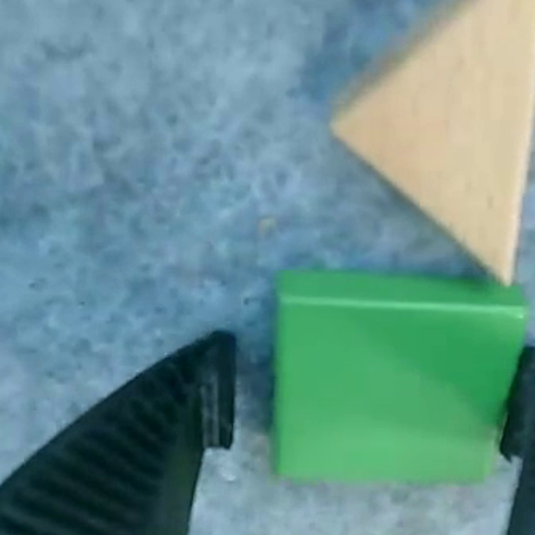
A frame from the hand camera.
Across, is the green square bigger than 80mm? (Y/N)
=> N
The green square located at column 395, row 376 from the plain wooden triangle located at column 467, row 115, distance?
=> 42mm
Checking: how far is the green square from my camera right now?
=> 104mm
